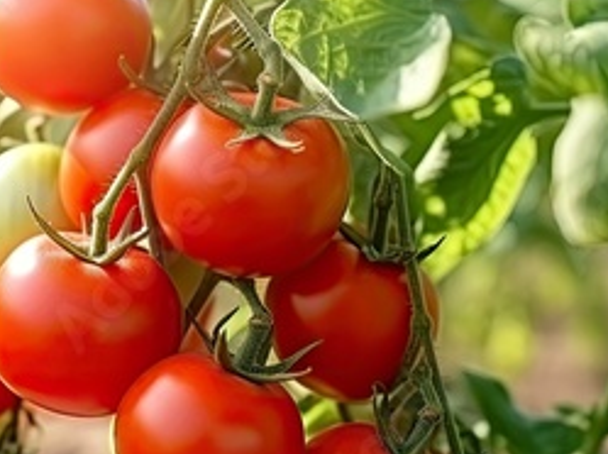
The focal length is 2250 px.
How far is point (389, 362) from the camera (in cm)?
65.1
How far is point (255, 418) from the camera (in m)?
0.622
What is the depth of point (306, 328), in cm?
64.5
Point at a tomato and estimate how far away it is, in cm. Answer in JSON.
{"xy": [76, 325], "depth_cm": 62.5}
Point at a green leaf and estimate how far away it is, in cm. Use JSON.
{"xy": [474, 164], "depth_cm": 73.6}
